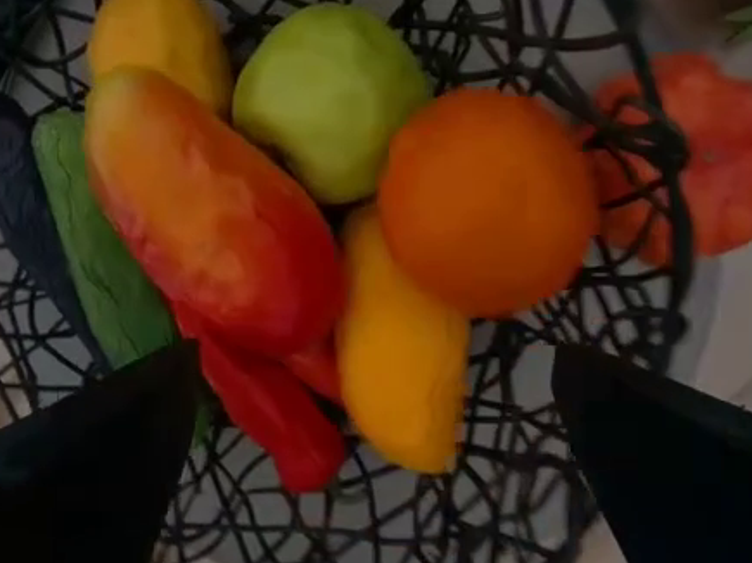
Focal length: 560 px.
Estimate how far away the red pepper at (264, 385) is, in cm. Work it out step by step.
True size ≈ 3.3 cm
Endpoints: (228, 414), (288, 367)
Size in the image = sqrt((288 - 228)^2 + (414 - 367)^2) = 76 px
Distance from the camera = focal length * true size / size in the image = 560 * 3.3 / 76 = 24.3 cm
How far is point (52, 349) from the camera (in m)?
0.313
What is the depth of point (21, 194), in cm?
23.8
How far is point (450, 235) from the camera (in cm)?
17.2
